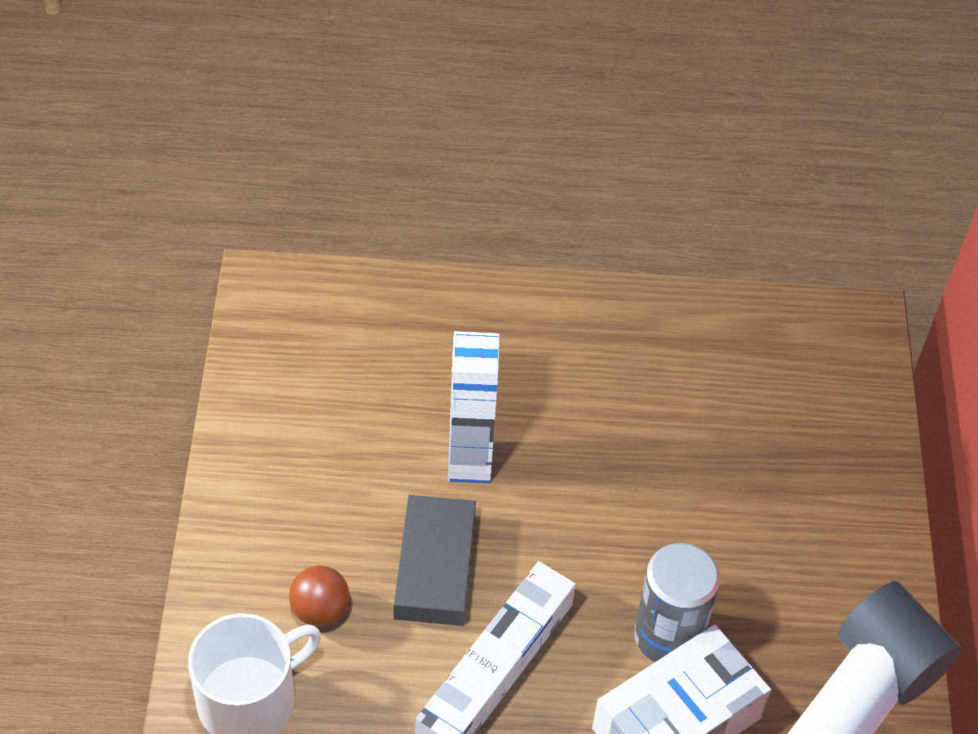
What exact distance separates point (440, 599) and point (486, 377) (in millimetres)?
216

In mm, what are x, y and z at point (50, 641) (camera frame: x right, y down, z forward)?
(-627, 392, 2640)

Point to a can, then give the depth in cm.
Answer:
(676, 599), 163.8 cm

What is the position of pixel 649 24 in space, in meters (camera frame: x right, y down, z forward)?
(0.299, -0.635, 3.433)

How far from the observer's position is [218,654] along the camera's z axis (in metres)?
1.695

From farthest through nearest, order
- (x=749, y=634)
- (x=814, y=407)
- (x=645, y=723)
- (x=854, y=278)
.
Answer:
(x=854, y=278) > (x=814, y=407) > (x=749, y=634) > (x=645, y=723)

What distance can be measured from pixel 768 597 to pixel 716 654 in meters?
0.130

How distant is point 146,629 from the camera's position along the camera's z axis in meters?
2.658

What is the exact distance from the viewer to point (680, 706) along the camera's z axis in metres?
1.644

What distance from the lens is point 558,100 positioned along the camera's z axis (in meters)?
3.309

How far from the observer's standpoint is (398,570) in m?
1.751

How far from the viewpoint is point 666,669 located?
5.462 feet

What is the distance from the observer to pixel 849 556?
5.948ft

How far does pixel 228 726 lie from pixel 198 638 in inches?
3.23

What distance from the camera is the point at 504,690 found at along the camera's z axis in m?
1.701

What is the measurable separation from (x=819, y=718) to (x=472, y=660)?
46.0cm

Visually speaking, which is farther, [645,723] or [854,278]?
[854,278]

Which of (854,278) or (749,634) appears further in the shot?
(854,278)
